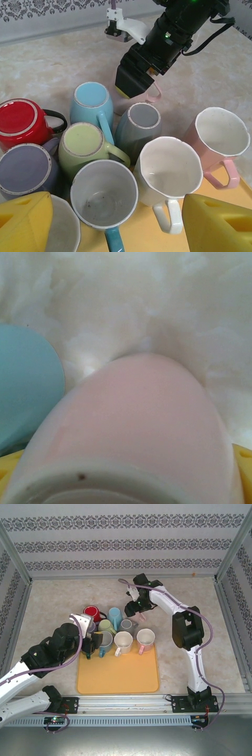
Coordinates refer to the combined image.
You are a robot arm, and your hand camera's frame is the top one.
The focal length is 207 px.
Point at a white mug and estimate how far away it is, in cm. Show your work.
Pixel: (170, 168)
Edges: (153, 210), (181, 141)
Size in the image = sqrt((181 - 153)^2 + (210 - 141)^2) = 74 px
Real size: about 11.1 cm
Depth = focal length * real size / size in the image = 207 * 11.1 / 74 = 31.0 cm
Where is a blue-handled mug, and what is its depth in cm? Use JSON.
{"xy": [103, 194], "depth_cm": 33.5}
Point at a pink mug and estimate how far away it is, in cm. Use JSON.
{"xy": [222, 131], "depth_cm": 33.9}
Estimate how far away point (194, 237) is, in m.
0.081
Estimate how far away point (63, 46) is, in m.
0.549
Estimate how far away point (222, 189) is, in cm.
29.7
